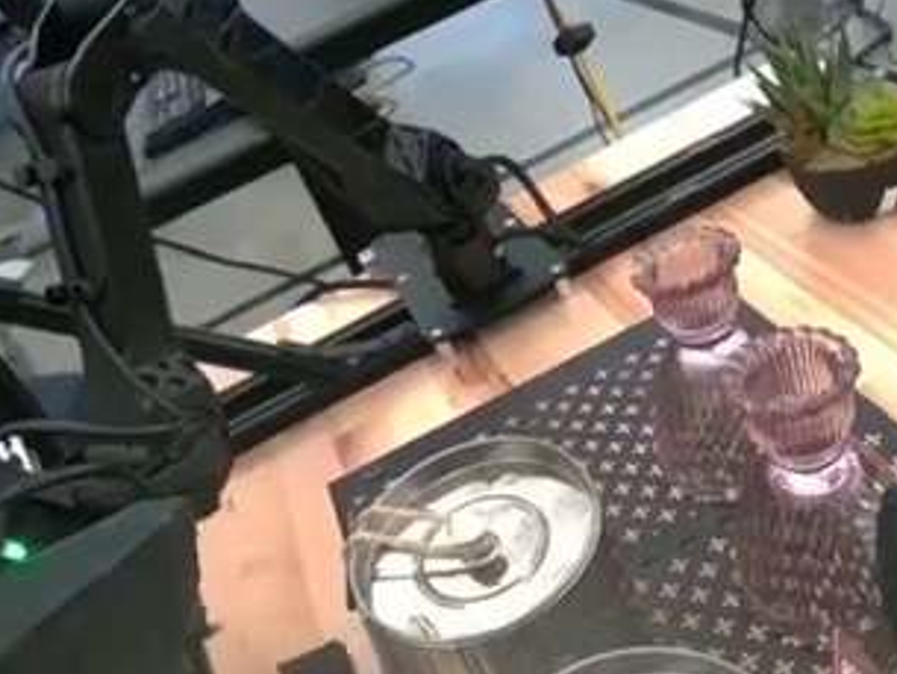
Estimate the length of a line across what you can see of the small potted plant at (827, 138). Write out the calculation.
Actual size ≈ 9.2 cm
Opposite edges: (797, 182), (873, 74)
Size in pixels = √((873 - 797)² + (182 - 74)²) = 132 px
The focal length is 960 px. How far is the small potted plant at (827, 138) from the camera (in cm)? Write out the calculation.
Distance = focal length × actual size / size in pixels = 960 × 9.2 / 132 = 66.9 cm
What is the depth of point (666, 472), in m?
0.383
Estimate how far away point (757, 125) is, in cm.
83.6
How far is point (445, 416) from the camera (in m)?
0.706
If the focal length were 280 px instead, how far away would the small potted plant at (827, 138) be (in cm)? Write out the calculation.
Distance = focal length × actual size / size in pixels = 280 × 9.2 / 132 = 19.5 cm
